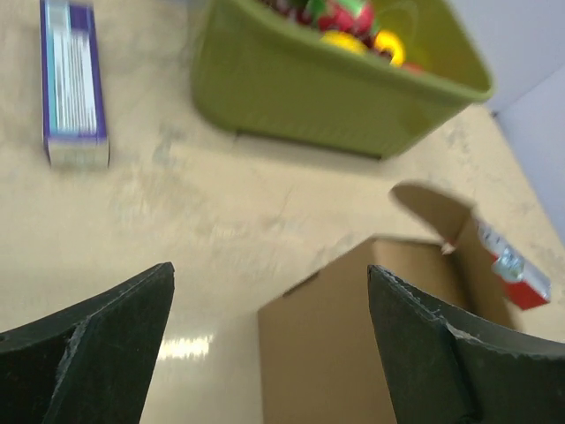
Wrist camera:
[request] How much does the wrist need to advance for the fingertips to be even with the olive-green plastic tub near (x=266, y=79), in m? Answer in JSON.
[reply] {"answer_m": 0.246}
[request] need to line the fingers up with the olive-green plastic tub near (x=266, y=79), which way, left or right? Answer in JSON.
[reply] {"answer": "left"}
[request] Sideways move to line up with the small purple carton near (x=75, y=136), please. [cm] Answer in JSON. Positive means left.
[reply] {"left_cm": 17.4}
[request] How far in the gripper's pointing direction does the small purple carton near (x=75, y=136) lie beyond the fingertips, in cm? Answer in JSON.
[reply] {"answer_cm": 16.7}
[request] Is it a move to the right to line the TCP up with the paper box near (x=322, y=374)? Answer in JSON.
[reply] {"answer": true}
